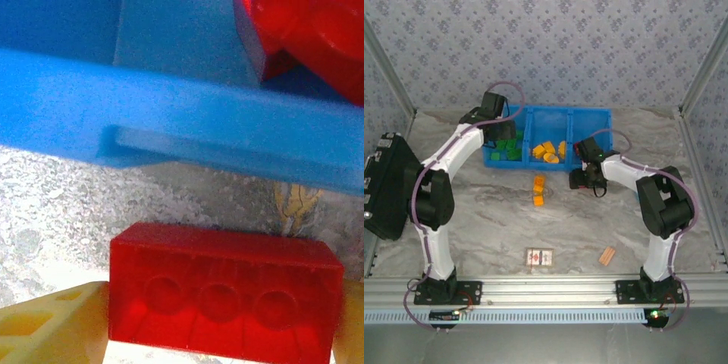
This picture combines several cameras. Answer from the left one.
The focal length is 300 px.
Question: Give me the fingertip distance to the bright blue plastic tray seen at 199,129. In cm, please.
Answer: 6.5cm

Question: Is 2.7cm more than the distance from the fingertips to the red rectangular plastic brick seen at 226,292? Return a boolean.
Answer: true

